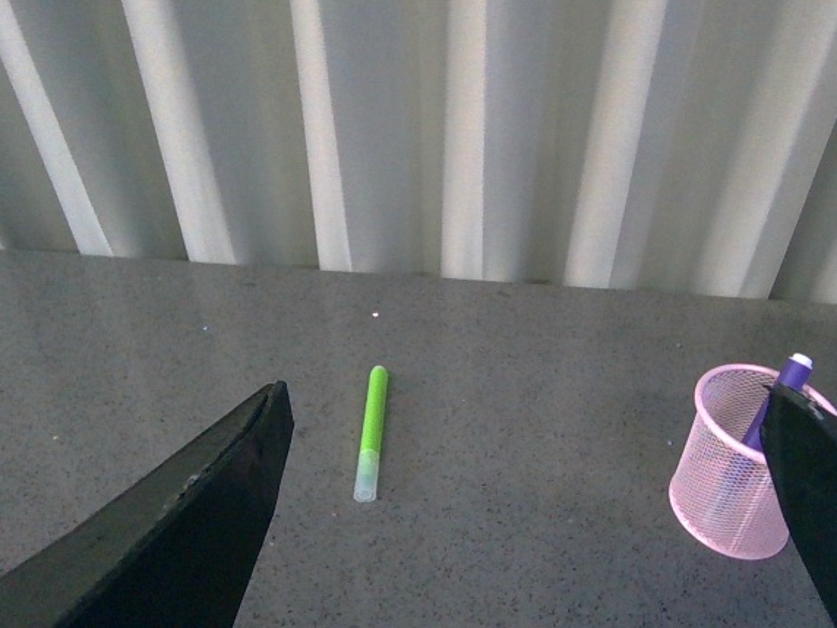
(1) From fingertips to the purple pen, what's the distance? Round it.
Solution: Around 0.34 m
